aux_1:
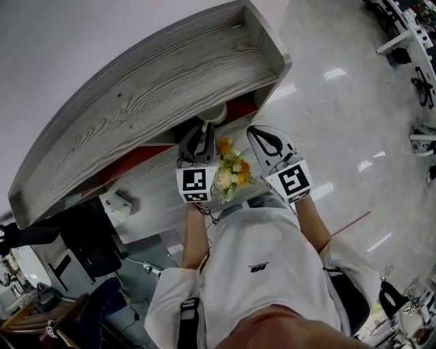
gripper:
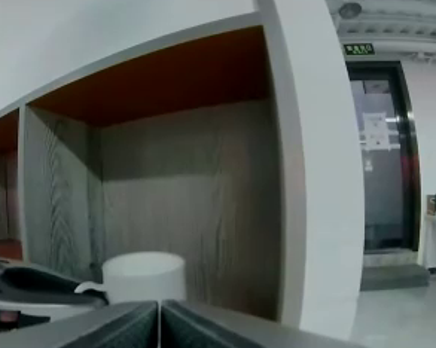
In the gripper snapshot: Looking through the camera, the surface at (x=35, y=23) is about 0.37 metres away.
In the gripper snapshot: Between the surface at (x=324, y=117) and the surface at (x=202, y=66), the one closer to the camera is the surface at (x=202, y=66).
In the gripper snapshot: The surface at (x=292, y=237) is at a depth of 0.12 metres.
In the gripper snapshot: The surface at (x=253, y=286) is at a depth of 0.26 metres.
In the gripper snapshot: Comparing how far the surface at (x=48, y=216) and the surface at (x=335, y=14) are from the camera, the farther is the surface at (x=335, y=14).
